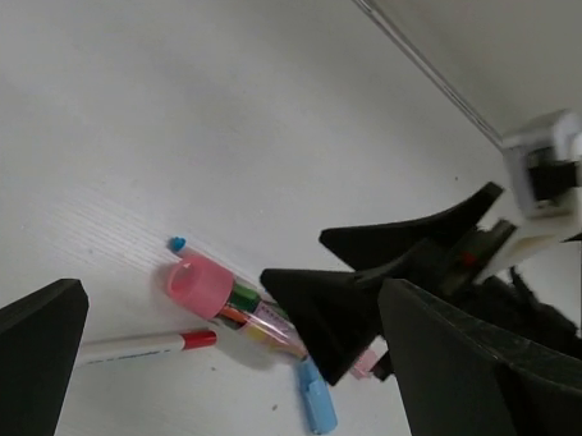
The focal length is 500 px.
Q1. The red-white pen seen at 132,348 won't move. To reach it, does the blue cap seen at 321,418 go up or down in the image? Format: JSON
A1. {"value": "up"}

Q2. For avoiding the blue cap seen at 321,418, which lateral direction is correct for the gripper? Format: JSON
A2. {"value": "left"}

Q3. If the camera stays put, does the red-white pen seen at 132,348 need to go right or left to end up horizontally centred? Format: JSON
A3. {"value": "right"}

